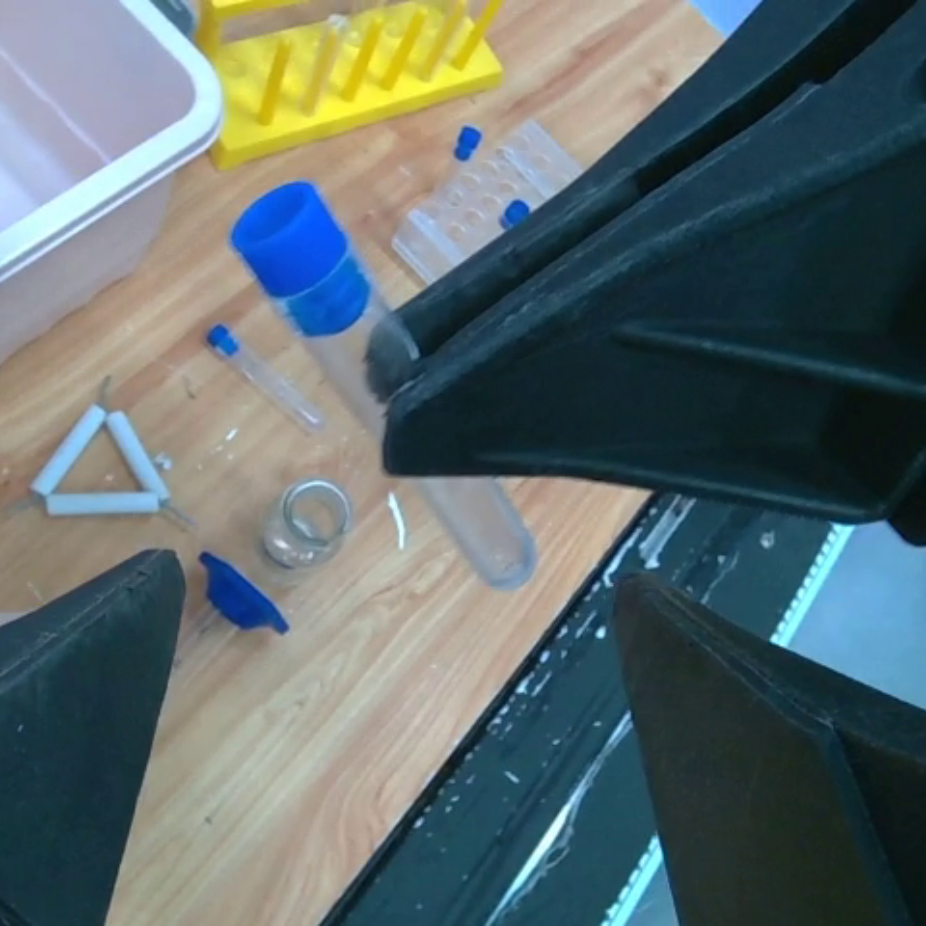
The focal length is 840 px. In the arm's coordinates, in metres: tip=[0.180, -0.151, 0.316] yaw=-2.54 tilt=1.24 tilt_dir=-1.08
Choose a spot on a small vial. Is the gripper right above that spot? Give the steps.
Small vial: pixel (263, 377)
Where the gripper would land: (213, 703)
Offset right in the picture ≈ 0.012 m
Offset up in the picture ≈ 0.185 m
Picture right, in the arm's axes = (cos(yaw), sin(yaw)) = (cos(-2.54), sin(-2.54)) = (-0.824, -0.566)
Picture up, in the arm's axes = (-sin(yaw), cos(yaw)) = (0.566, -0.824)
Move = offset right · picture right + offset up · picture up = 0.012 · (-0.824, -0.566) + 0.185 · (0.566, -0.824) = (0.095, -0.159) m
Goal = tip + move = (0.180, -0.151) + (0.095, -0.159) = (0.275, -0.310) m
Length of the move = √(0.095² + (-0.159)²) = 0.185 m
Lined up (within 0.02 m)? 0.185 ≥ 0.02, so no
